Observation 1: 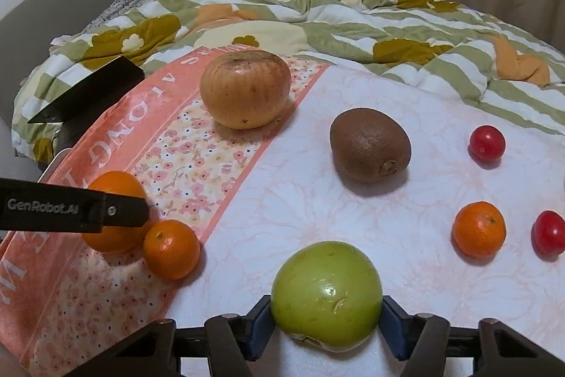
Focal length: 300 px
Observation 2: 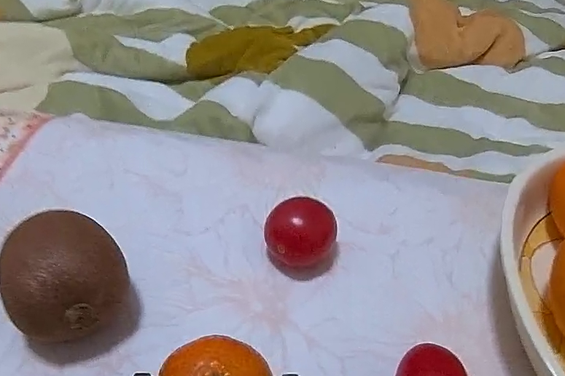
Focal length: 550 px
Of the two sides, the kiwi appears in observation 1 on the right.
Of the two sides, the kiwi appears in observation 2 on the left.
